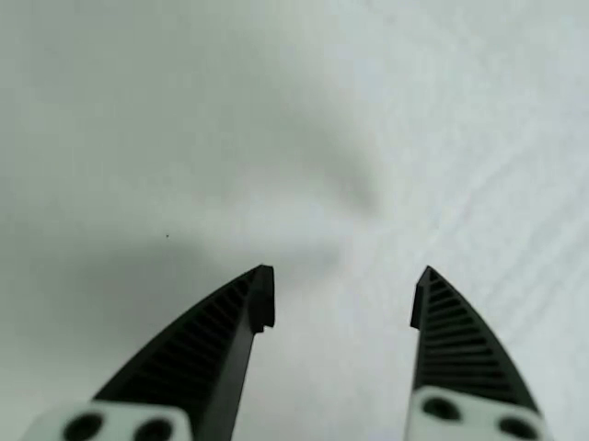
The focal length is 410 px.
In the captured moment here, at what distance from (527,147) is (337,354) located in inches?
3.98

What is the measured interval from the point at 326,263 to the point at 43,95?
0.386 ft

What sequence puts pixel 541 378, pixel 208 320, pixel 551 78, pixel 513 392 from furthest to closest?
pixel 541 378 → pixel 551 78 → pixel 208 320 → pixel 513 392

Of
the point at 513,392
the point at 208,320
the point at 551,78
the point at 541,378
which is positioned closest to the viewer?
the point at 513,392

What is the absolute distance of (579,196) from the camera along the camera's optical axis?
144 millimetres

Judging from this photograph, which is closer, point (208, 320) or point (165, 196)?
point (208, 320)

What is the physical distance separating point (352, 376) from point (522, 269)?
0.075 m

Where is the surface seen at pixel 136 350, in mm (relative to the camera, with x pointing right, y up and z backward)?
(-63, -51, -168)

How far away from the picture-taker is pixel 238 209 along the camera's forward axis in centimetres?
15.2

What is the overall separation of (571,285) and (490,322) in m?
0.031

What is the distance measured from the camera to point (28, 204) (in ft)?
0.515

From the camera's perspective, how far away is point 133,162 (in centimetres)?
15.1

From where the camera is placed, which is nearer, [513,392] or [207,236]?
[513,392]

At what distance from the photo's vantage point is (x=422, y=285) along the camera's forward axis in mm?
117

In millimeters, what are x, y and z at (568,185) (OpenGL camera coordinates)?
(94, 13, -143)

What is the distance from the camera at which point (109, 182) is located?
15.3cm

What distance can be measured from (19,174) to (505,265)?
0.594 feet

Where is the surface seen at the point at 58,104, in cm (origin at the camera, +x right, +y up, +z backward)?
(-8.4, 4.2, -14.8)

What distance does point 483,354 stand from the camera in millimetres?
91

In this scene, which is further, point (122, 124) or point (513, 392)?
point (122, 124)

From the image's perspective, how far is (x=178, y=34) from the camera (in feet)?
0.461

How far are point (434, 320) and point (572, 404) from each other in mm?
105

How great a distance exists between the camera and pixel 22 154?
0.153 metres
